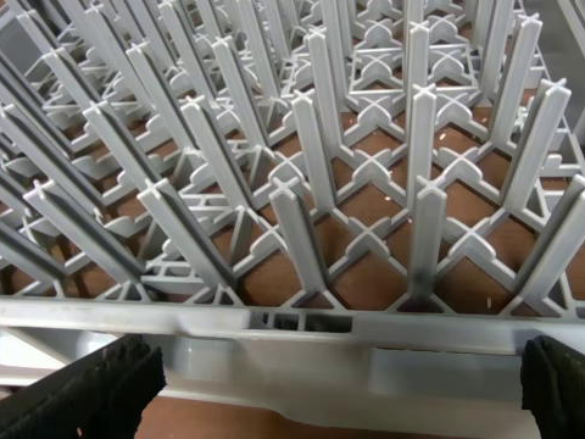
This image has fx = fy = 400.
Q: Could you work out the distance between point x=206, y=403 and point x=63, y=311? [millimetres] Just the number.
A: 102
Q: Is it point x=93, y=17 or point x=206, y=403 that's closer to the camera?
A: point x=206, y=403
Q: I want to know how far point x=519, y=389 is from the camera. [millimetres] Just the number.
A: 109
Q: Now determine: point x=63, y=311 or point x=271, y=90, which is farther from the camera?
A: point x=271, y=90
Q: Give an estimate of the distance between point x=93, y=17 and point x=271, y=90. [millimetres] Just the number.
A: 125
